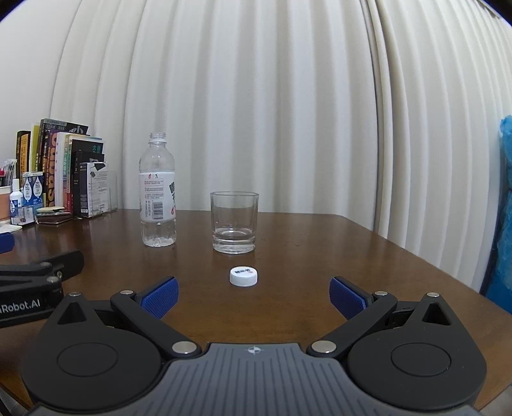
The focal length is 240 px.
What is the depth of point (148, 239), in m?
0.352
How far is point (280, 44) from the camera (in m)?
0.648
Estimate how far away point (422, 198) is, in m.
0.672
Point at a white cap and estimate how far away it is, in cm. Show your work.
Pixel: (242, 276)
Edges: (229, 276), (257, 276)
Apparent span = 257 - 229 = 28 px
True span ~ 2.9 cm
Depth = focal length * true span / apparent span = 240 * 2.9 / 28 = 24.9 cm
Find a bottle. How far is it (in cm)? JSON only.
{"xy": [157, 161], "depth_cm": 33.2}
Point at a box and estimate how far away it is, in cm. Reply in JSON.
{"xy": [93, 184], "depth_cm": 53.9}
